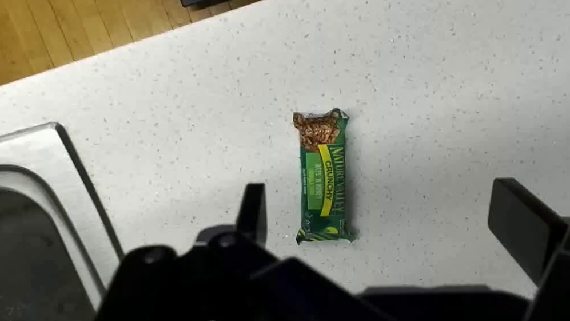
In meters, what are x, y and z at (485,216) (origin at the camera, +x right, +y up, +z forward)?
(0.197, -0.055, 0.406)

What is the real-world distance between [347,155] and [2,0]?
120.3 centimetres

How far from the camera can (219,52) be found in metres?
0.37

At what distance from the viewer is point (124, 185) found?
390 mm

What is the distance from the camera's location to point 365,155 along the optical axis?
1.281ft

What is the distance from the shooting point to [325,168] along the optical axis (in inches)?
14.46

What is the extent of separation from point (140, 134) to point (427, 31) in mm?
275

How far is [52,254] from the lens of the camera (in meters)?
0.53

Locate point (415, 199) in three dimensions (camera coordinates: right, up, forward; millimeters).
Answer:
(127, -38, 401)

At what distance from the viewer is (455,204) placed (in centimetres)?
40.3

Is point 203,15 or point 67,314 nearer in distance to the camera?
point 67,314

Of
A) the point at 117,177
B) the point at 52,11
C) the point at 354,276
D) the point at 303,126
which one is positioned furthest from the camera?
the point at 52,11

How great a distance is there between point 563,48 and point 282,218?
0.31m

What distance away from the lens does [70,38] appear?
1.17m

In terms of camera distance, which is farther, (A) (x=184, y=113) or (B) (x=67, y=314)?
(B) (x=67, y=314)

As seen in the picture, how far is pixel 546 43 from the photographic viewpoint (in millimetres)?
374

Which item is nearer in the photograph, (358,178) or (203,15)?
(358,178)

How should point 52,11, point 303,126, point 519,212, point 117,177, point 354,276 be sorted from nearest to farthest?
point 519,212 < point 303,126 < point 117,177 < point 354,276 < point 52,11

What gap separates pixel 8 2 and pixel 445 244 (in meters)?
1.28

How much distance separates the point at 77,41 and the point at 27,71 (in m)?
0.17

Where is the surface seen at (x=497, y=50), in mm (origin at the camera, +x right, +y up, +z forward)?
(195, 101, 374)

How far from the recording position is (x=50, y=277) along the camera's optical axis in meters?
0.54

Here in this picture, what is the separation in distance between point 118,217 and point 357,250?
0.752ft
